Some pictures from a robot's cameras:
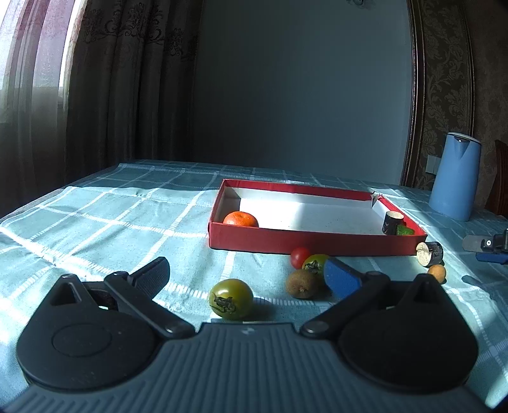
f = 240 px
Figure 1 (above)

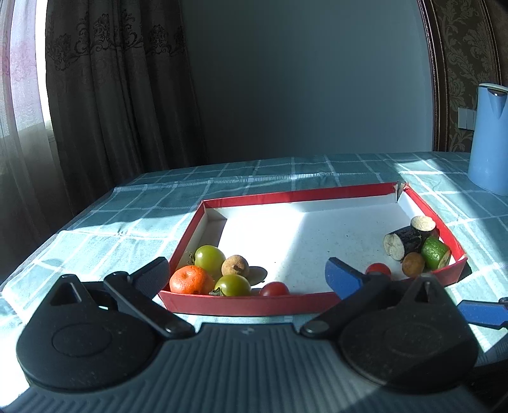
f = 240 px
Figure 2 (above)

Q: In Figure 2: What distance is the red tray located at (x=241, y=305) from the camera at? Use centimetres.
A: approx. 18.8 cm
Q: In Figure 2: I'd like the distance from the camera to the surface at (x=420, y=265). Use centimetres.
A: approx. 18.6 cm
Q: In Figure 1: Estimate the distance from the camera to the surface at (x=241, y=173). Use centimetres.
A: approx. 65.8 cm
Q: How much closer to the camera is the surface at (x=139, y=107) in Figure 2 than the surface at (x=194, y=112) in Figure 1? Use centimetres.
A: 45.2 cm
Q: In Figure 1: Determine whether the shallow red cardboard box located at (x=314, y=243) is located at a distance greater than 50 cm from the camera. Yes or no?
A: no
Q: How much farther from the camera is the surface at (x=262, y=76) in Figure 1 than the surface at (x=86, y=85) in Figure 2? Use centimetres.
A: 52.6 cm
